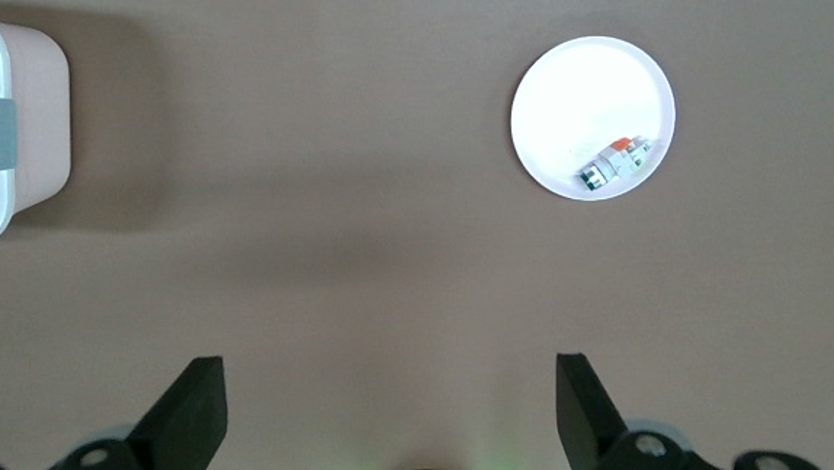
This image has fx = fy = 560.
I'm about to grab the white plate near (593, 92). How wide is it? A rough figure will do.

7 inches

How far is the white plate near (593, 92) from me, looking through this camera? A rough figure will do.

Somewhere near 25 inches.

